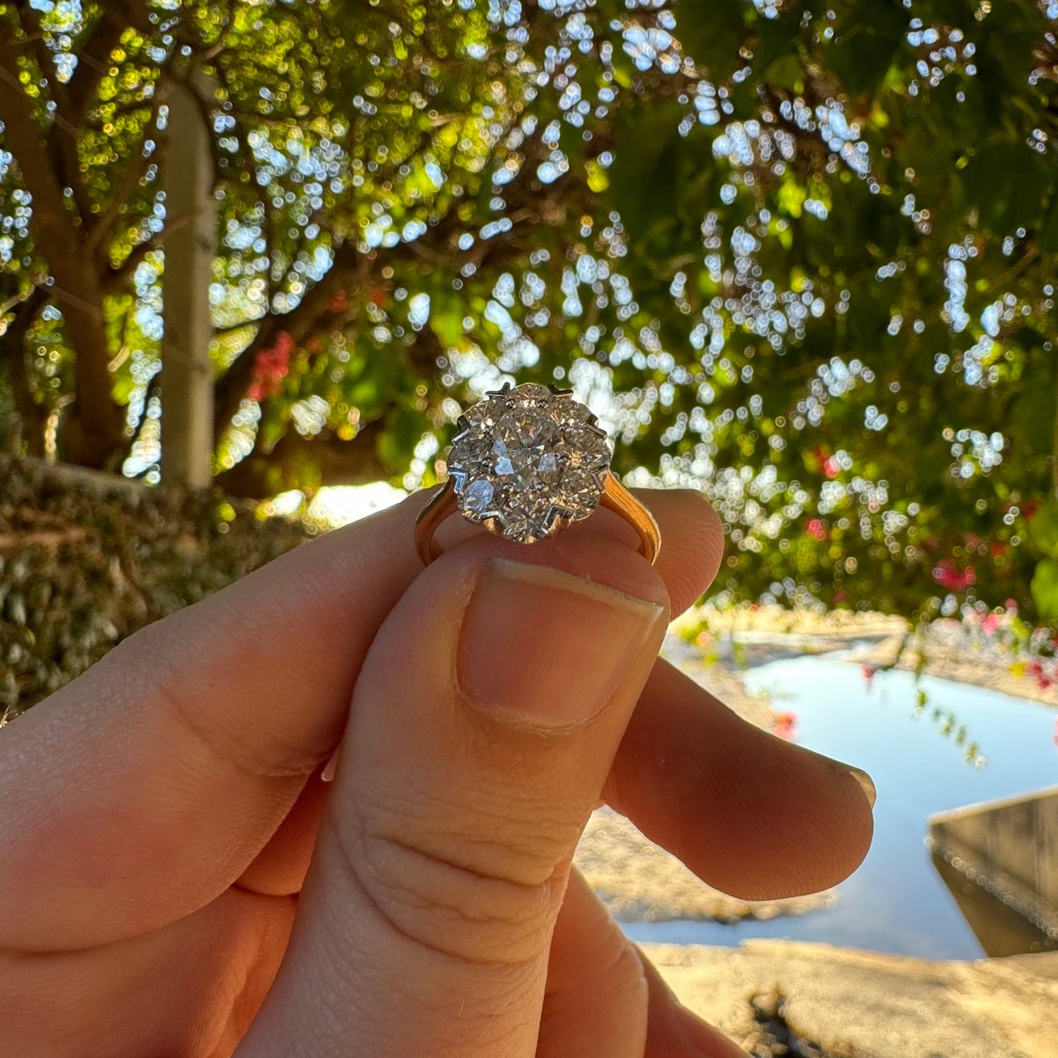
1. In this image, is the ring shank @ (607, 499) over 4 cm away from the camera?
Yes.
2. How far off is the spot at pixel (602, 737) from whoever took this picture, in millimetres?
92
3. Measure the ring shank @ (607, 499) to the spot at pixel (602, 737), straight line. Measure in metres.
0.020
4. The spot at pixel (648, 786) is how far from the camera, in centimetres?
11.4
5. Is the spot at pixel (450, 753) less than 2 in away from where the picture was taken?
No.
